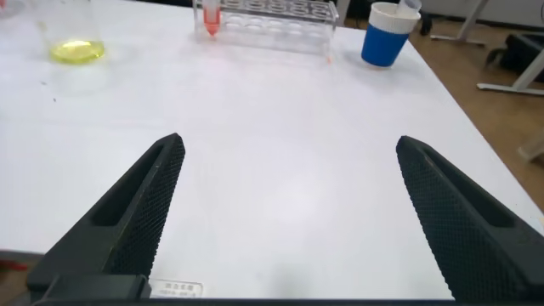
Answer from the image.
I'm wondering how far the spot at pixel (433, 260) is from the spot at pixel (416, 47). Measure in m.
approx. 2.752 m
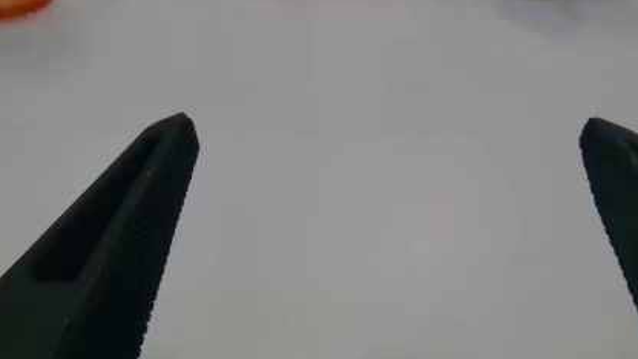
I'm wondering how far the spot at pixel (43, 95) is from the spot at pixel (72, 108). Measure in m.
approx. 0.027 m
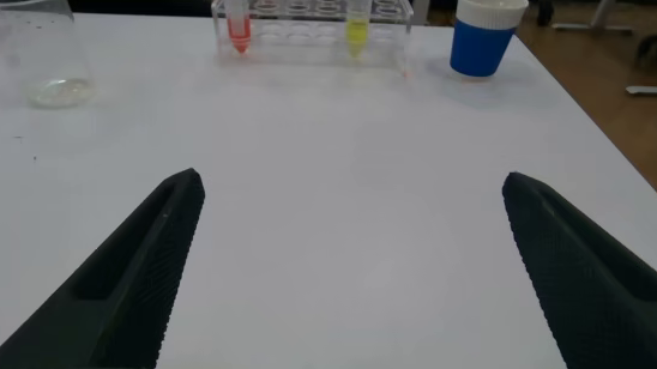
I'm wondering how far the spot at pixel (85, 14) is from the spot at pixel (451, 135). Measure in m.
approx. 0.596 m
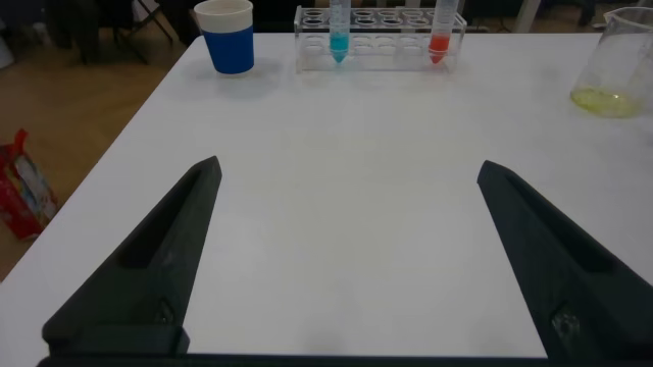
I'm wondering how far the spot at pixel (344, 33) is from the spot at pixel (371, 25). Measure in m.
approx. 0.050 m
